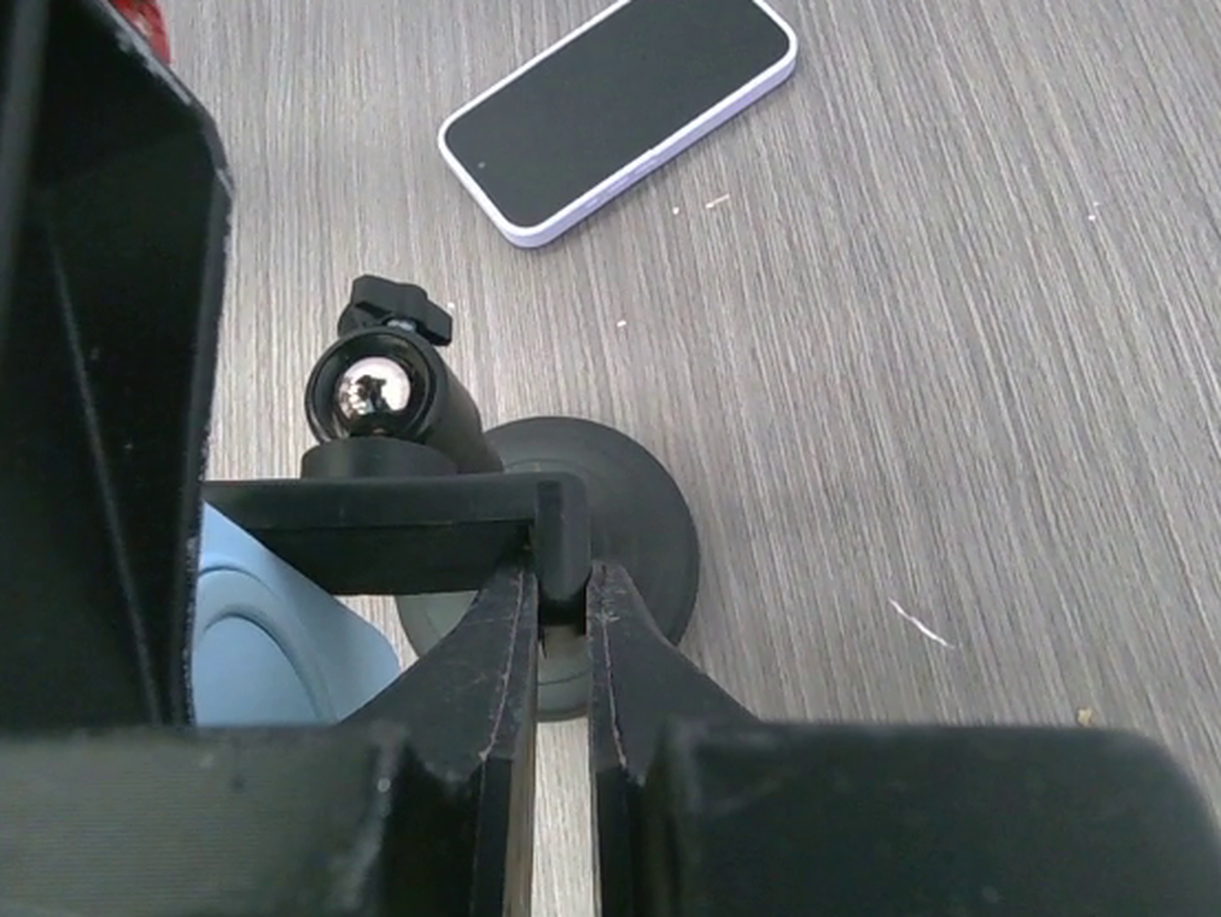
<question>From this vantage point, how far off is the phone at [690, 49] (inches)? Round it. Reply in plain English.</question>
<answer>The phone at [690, 49] lies at roughly 14 in from the camera.</answer>
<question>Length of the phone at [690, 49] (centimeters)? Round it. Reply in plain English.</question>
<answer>Judging from the image, the phone at [690, 49] is about 15 cm long.</answer>
